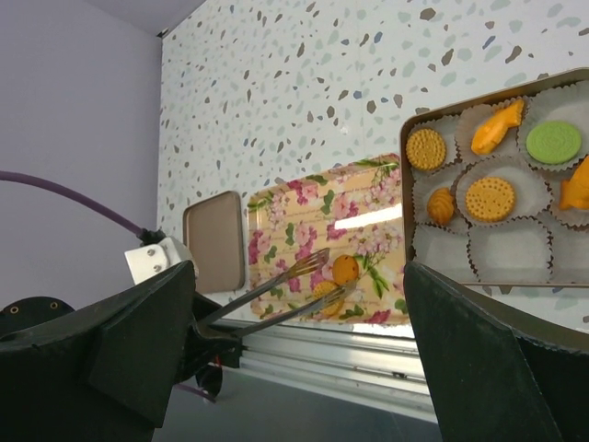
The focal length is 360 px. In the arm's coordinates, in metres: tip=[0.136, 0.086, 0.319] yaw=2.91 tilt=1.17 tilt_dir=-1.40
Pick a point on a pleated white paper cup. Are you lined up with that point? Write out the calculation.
Pleated white paper cup: pixel (508, 253)
Spot straight below the gripper: (498, 274)
Error right in the picture ≈ 0.010 m
Error up in the picture ≈ 0.021 m
Picture right, in the arm's axes = (cos(yaw), sin(yaw)) = (cos(2.91), sin(2.91)) = (-0.973, 0.230)
Picture up, in the arm's axes = (-sin(yaw), cos(yaw)) = (-0.230, -0.973)
Move = error right × picture right + error up × picture up = 0.010 × (-0.973, 0.230) + 0.021 × (-0.230, -0.973) = (-0.015, -0.018) m
Goal = tip + move = (0.136, 0.086) + (-0.015, -0.018) = (0.121, 0.068) m
Distance to move = √((-0.015)² + (-0.018)²) = 0.023 m
Lined up (within 0.02 m)? 0.023 ≥ 0.02, so no
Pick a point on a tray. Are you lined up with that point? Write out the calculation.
Tray: pixel (344, 209)
Spot straight below the gripper: (498, 274)
Error right in the picture ≈ -0.193 m
Error up in the picture ≈ 0.092 m
Picture right, in the arm's axes = (cos(yaw), sin(yaw)) = (cos(2.91), sin(2.91)) = (-0.973, 0.230)
Picture up, in the arm's axes = (-sin(yaw), cos(yaw)) = (-0.230, -0.973)
Move = error right × picture right + error up × picture up = -0.193 × (-0.973, 0.230) + 0.092 × (-0.230, -0.973) = (0.167, -0.134) m
Goal = tip + move = (0.136, 0.086) + (0.167, -0.134) = (0.303, -0.048) m
Distance to move = √(0.167² + (-0.134)²) = 0.214 m
Lined up (within 0.02 m)? 0.214 ≥ 0.02, so no
